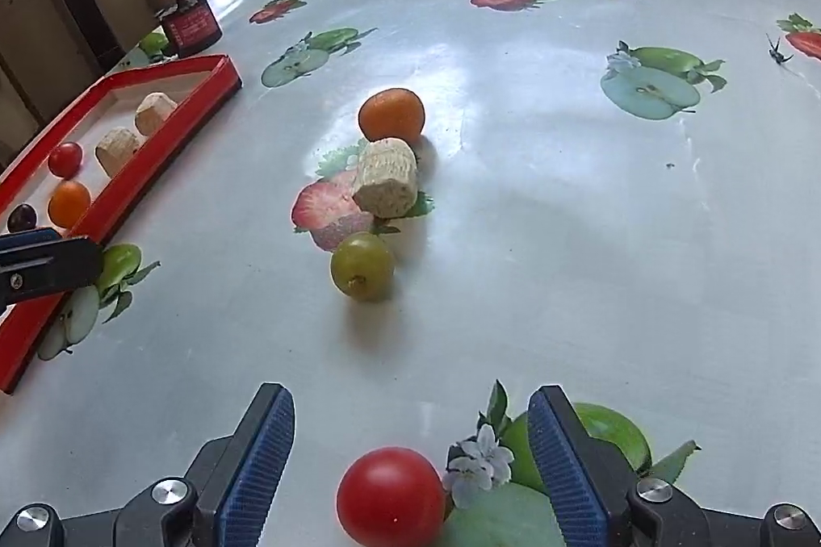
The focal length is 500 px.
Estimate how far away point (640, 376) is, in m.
0.156
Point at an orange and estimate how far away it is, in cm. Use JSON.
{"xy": [392, 112], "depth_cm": 24.5}
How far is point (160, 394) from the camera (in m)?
0.197
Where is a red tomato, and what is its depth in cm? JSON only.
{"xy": [387, 494], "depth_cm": 12.7}
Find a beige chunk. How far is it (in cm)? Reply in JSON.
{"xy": [383, 193], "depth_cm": 21.6}
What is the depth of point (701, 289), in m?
0.169
